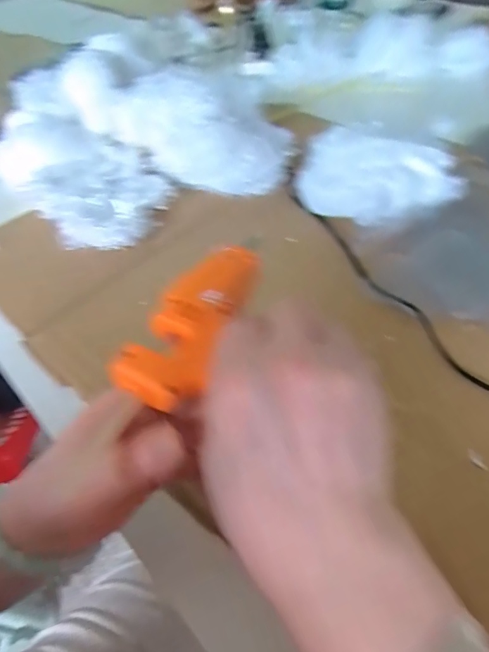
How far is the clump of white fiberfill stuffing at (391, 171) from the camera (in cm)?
47.1
